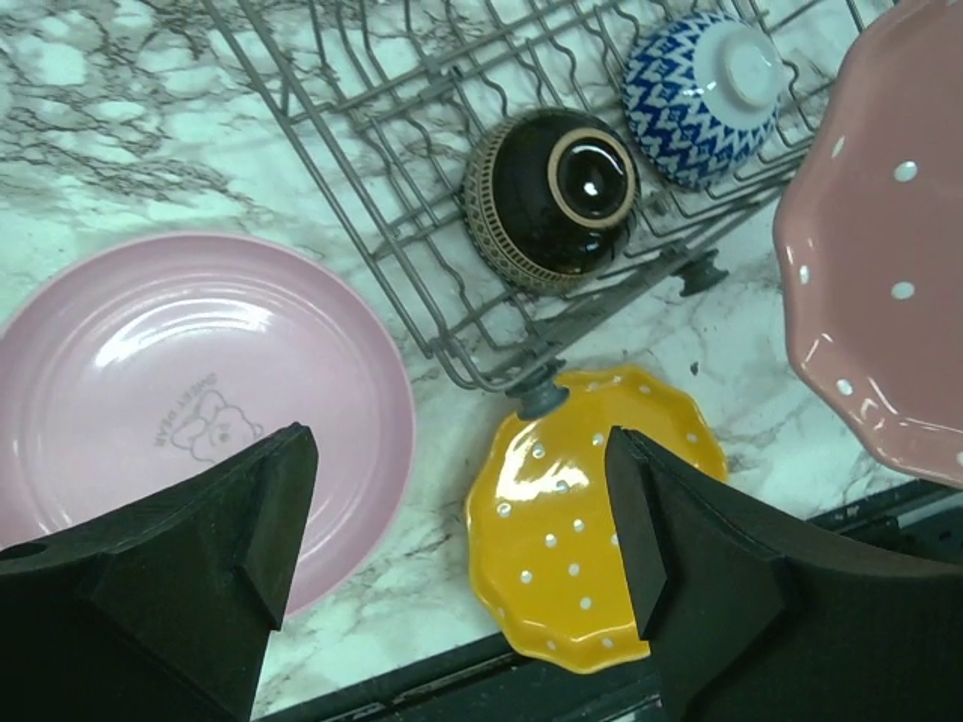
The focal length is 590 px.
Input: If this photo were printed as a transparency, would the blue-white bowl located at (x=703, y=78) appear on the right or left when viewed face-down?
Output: left
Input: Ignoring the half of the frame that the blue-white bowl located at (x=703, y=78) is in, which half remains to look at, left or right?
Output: left
